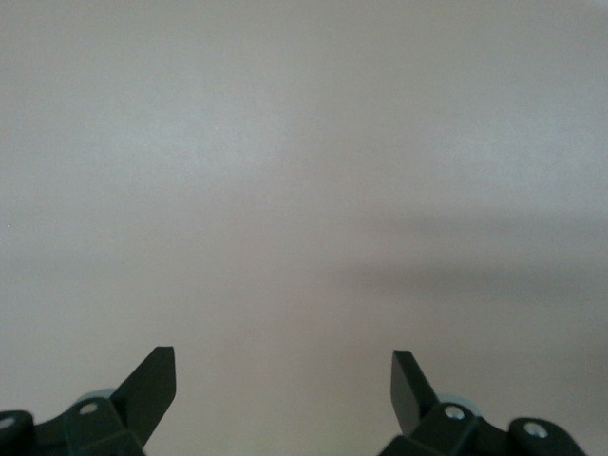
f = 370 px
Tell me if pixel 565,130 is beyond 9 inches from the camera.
yes
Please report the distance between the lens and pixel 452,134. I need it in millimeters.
567 millimeters
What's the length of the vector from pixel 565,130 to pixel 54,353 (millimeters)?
913 millimeters
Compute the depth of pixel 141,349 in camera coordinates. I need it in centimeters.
62.5 centimeters
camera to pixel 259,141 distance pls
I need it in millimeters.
575 millimeters
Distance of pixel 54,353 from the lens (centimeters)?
63.0 centimeters
